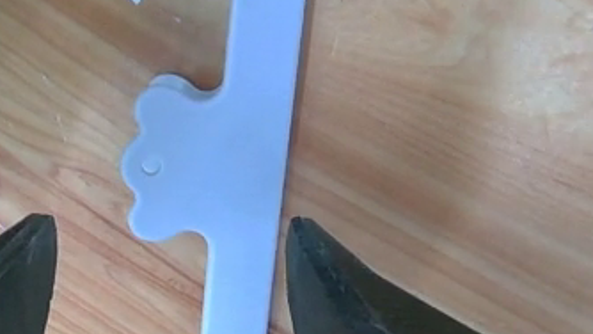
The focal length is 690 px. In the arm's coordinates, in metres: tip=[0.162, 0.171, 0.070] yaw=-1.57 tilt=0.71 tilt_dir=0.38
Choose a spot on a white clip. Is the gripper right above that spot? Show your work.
White clip: pixel (206, 160)
Going straight down, the gripper lands at: (230, 179)
Error right in the image ~ -0.007 m
Error up in the image ~ 0.005 m
Image right, in the arm's axes = (cos(yaw), sin(yaw)) = (cos(-1.57), sin(-1.57)) = (0.001, -1.000)
Image up, in the arm's axes = (-sin(yaw), cos(yaw)) = (1.000, 0.001)
Move = error right * image right + error up * image up = -0.007 * (0.001, -1.000) + 0.005 * (1.000, 0.001) = (0.005, 0.007) m
Target = tip + move = (0.162, 0.171) + (0.005, 0.007) = (0.167, 0.178) m
Length of the move = sqrt(0.005**2 + 0.007**2) = 0.009 m
Lined up (within 0.02 m)? 0.009 < 0.02, so yes
